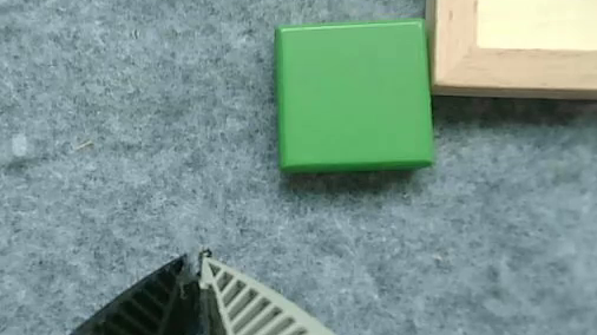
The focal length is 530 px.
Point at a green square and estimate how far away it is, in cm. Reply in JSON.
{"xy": [355, 97], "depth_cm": 12.4}
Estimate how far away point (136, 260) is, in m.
0.14
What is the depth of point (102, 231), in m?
0.14
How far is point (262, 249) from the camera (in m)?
0.13
